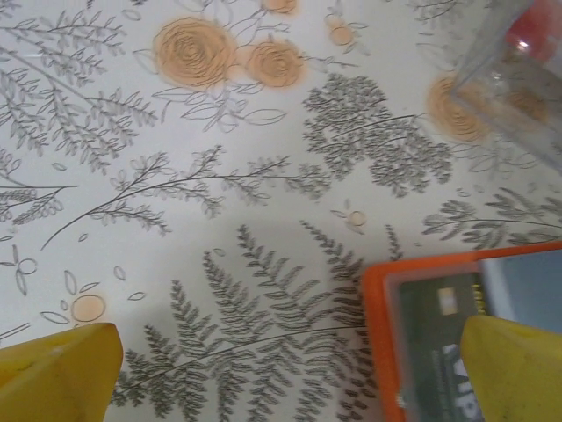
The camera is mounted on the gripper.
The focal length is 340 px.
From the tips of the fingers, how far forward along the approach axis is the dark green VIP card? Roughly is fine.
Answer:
43 mm
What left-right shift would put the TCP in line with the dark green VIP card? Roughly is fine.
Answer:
Right 62 mm
